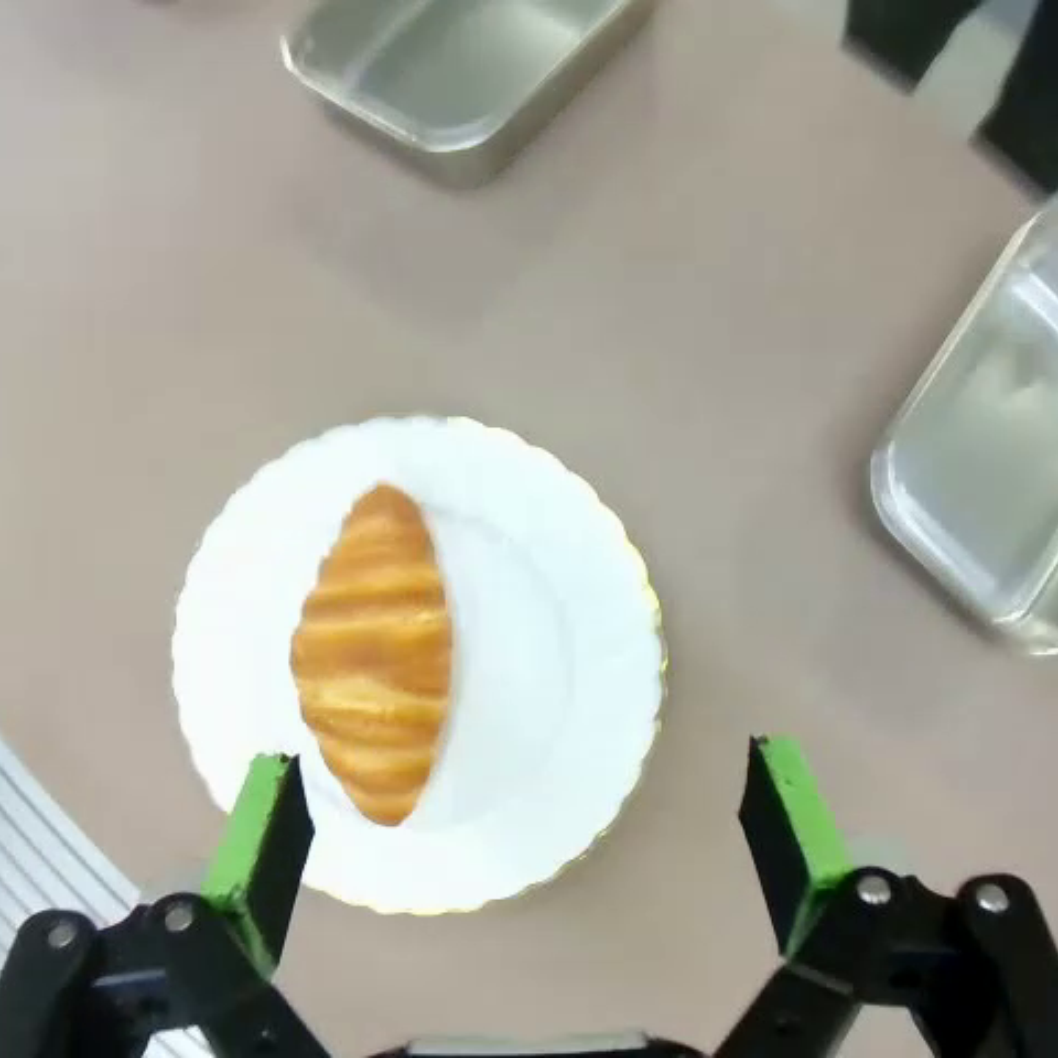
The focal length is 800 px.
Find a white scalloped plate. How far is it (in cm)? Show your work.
Position in the image: (552, 640)
Endpoints: (418, 417), (418, 913)
Span in the image = 913 - 417 = 496 px
Real span ≈ 22.3 cm
Distance = focal length × real span / span in the image = 800 × 22.3 / 496 = 36.0 cm
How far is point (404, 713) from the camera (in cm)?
31.2
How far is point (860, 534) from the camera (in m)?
0.333
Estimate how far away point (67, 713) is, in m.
0.378
